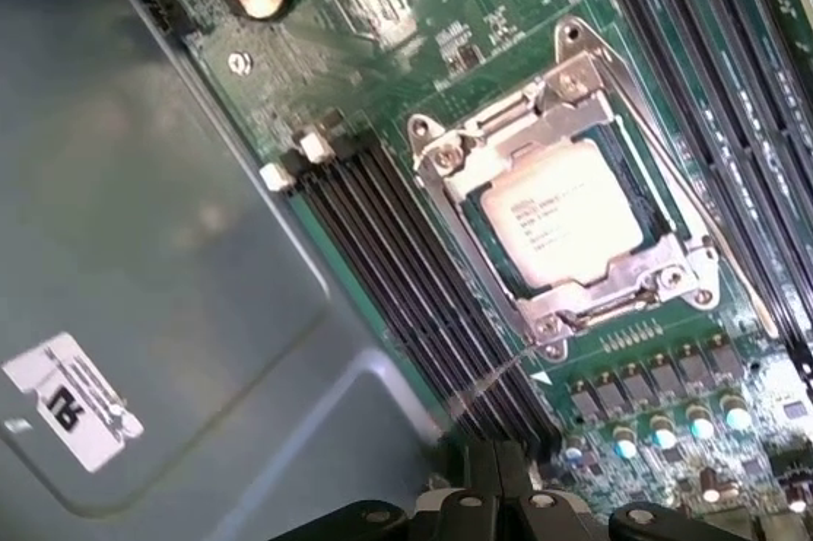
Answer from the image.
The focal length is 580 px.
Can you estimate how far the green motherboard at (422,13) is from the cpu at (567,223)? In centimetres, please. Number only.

8.1

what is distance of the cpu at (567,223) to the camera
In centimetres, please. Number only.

18.6

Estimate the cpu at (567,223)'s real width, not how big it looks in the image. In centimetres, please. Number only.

4.2

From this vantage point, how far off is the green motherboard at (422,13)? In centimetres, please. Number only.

18.0

